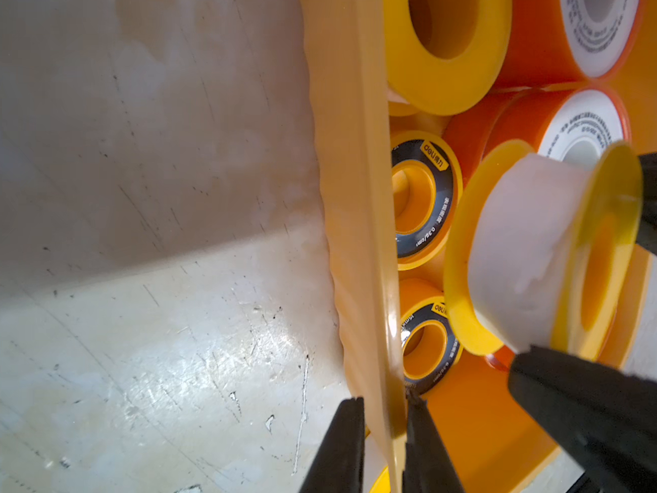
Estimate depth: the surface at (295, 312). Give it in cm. From where the picture was taken, the surface at (295, 312) is about 14.7cm away.
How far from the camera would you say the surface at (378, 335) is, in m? The camera sees the surface at (378, 335) at a depth of 0.088m.
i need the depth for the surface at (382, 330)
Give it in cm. The distance between the lens and the surface at (382, 330) is 8.7cm.
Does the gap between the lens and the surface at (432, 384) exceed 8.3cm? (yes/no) Yes
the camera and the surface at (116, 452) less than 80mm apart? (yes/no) No
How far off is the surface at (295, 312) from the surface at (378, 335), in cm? Between the surface at (378, 335) and the surface at (295, 312), the distance is 6.5cm.
